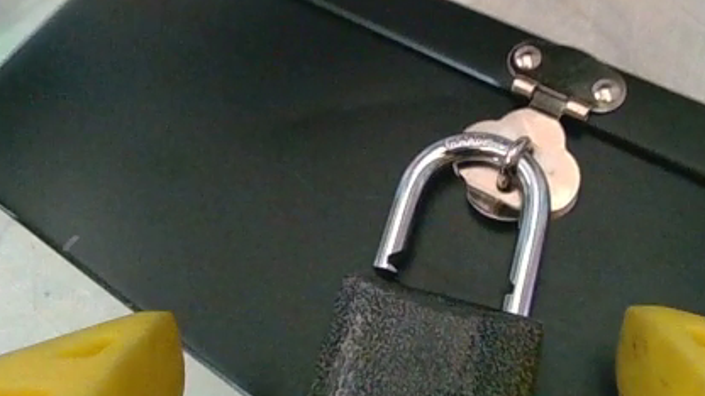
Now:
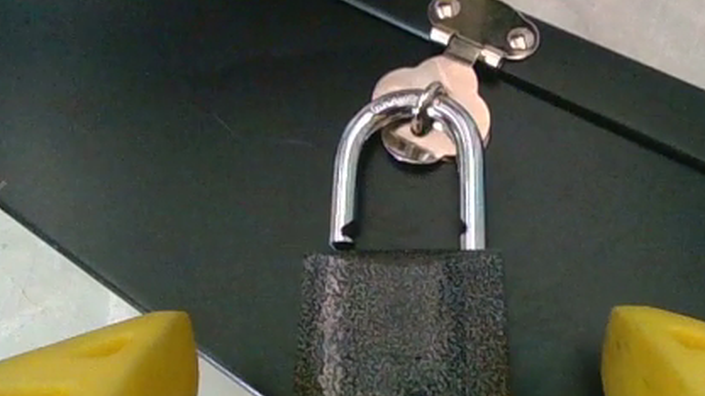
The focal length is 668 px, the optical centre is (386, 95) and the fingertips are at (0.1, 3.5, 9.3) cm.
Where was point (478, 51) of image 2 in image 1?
[564, 104]
